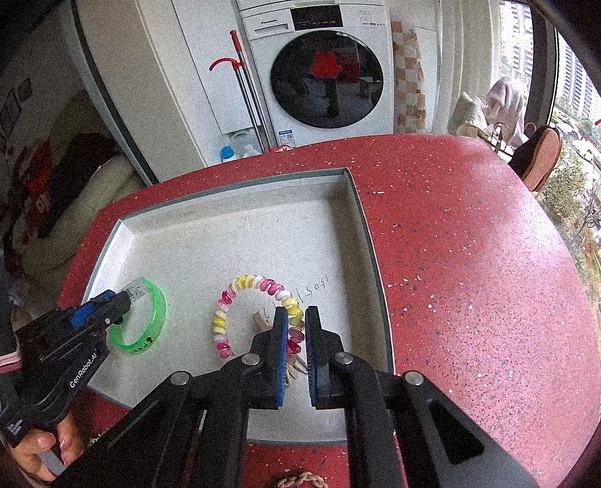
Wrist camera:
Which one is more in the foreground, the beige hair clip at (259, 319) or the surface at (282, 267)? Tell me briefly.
The beige hair clip at (259, 319), I think.
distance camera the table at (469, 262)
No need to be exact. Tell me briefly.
Looks like 0.16 m.
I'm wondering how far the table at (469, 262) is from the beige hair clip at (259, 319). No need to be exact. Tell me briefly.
Best guess: 0.18 m.
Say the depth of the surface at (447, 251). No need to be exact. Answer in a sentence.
That's 0.17 m.
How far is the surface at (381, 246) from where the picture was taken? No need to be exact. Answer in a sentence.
It's roughly 0.19 m from the lens.
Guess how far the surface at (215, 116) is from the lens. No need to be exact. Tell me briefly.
Estimated at 0.94 m.
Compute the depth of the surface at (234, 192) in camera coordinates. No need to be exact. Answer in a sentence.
That's 0.22 m.
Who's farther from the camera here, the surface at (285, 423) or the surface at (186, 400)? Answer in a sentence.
It would be the surface at (285, 423).
